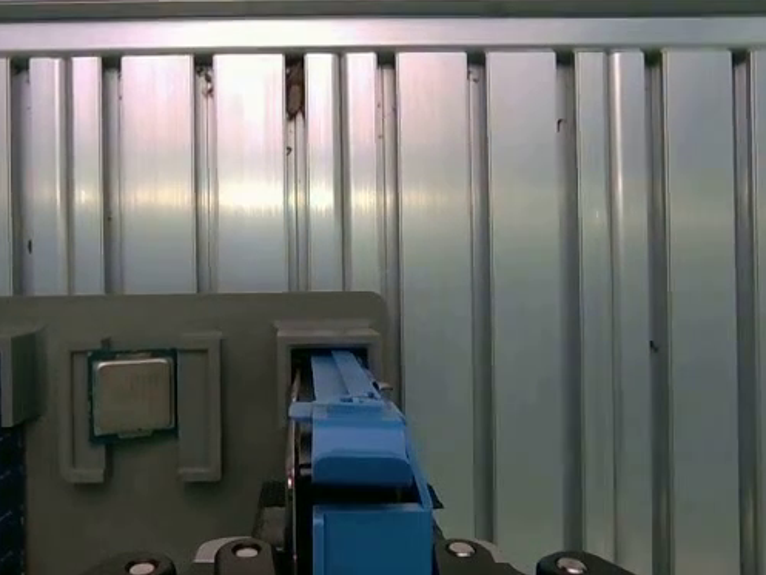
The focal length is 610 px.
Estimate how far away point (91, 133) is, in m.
0.266
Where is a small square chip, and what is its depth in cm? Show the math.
Pixel: (133, 390)
Edges: (133, 353), (133, 437)
Span in the image = 437 - 353 = 84 px
Physical span: about 3.4 cm
Distance from the camera = focal length * physical span / span in the image = 610 * 3.4 / 84 = 24.7 cm
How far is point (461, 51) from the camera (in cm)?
26.9
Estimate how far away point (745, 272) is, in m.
0.274
